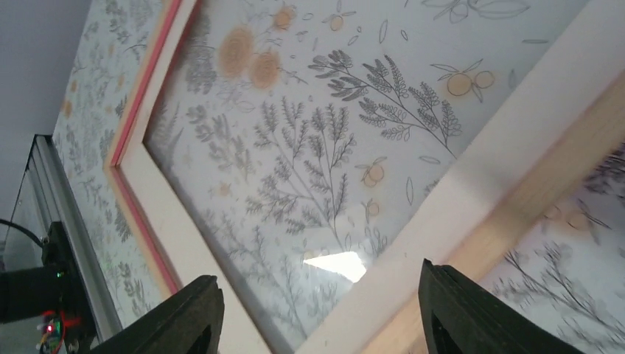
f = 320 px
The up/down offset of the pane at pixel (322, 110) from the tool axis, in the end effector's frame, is 2.5 centimetres up.
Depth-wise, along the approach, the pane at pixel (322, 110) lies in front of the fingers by 12.9 centimetres.
